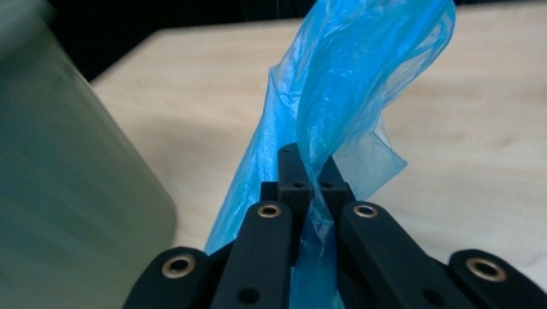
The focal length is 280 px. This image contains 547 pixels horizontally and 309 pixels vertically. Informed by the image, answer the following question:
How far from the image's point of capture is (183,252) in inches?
2.39

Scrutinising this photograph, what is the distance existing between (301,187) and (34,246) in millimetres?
172

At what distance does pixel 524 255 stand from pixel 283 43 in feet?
1.447

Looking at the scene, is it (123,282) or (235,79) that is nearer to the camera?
(123,282)

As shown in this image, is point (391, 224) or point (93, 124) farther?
point (93, 124)

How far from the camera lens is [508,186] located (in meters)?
0.216

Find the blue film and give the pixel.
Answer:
(334, 97)

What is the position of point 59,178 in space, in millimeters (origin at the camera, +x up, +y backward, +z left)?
(-14, -168, 128)

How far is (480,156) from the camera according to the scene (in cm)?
23.9

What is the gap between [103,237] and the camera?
0.200 metres

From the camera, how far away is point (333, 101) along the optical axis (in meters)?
0.114

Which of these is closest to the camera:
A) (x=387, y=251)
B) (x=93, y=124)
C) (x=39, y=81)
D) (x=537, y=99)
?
(x=387, y=251)

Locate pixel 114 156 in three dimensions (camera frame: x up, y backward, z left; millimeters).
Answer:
(-1, -210, 119)

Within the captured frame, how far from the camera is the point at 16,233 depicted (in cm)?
15.1

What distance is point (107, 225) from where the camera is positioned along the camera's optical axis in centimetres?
20.2

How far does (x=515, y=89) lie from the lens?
10.95 inches

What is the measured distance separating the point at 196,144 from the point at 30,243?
8.82 inches

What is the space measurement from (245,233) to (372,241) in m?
0.028
